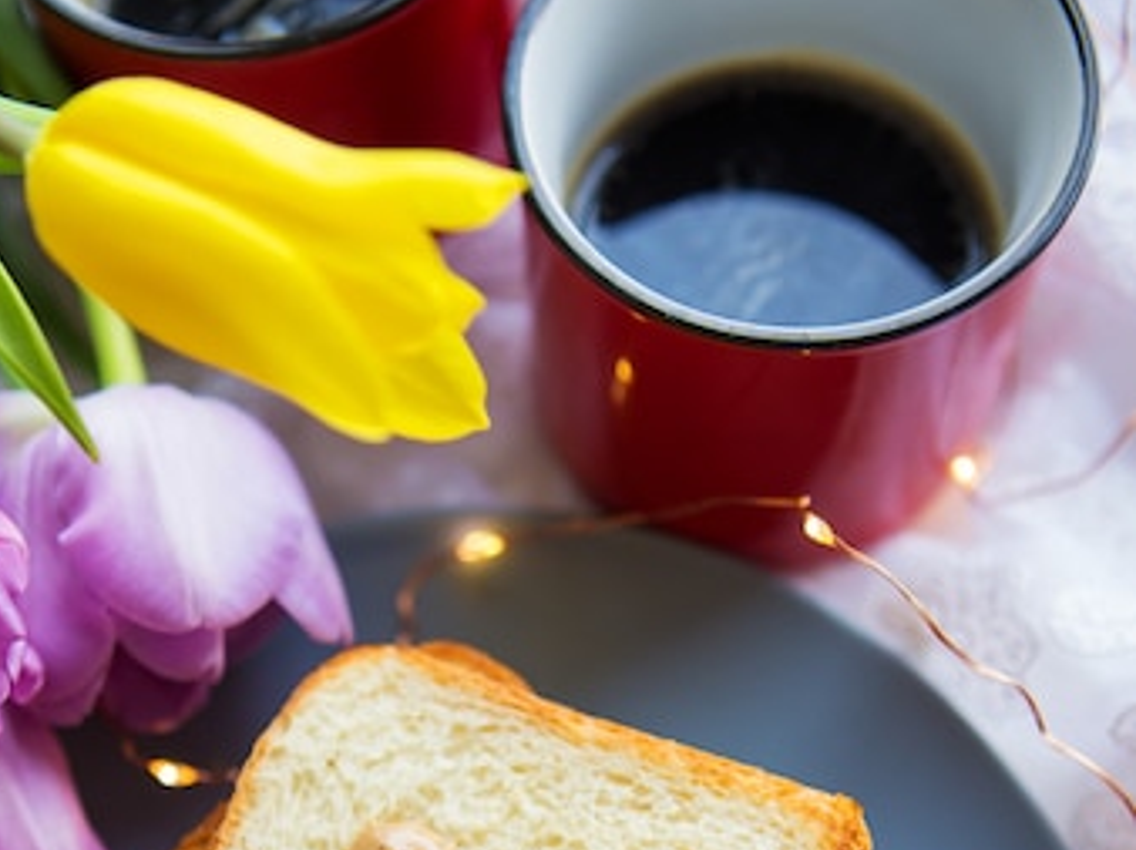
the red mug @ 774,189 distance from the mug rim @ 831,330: 5 centimetres.
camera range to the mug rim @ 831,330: 50 centimetres.
